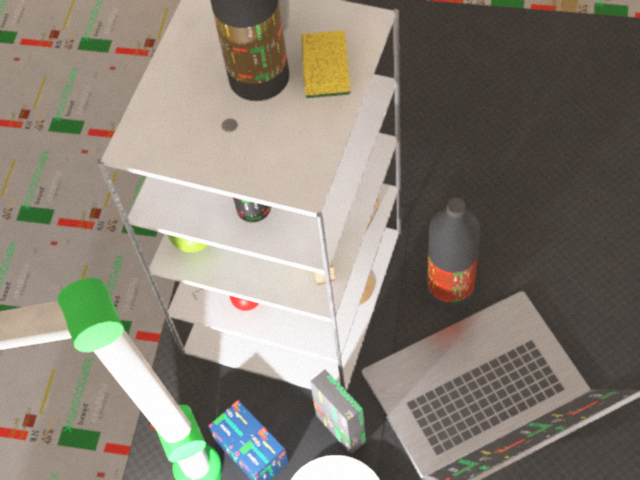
Guess how far the box at (338,411) is from the lens.
1. 2.63 m 2. 1.81 m
Answer:
2. 1.81 m
Guess how far the laptop at (485,392) is from the lens.
1. 19.05 m 2. 8.94 m 3. 4.20 m 4. 1.97 m
Answer:
4. 1.97 m
Guess how far the bottle at (452,256) is from the lens.
1. 3.55 m 2. 1.89 m
Answer:
2. 1.89 m
Guess how far the sponge at (325,64) is from the lens.
1. 1.08 m 2. 1.53 m
Answer:
2. 1.53 m
Guess how far the point at (616,195) is from the lens.
1. 2.18 m 2. 0.75 m 3. 1.27 m
Answer:
1. 2.18 m
Guess how far the point at (514,332) is from the lens.
1. 2.03 m 2. 1.12 m 3. 0.61 m 4. 3.69 m
Answer:
1. 2.03 m
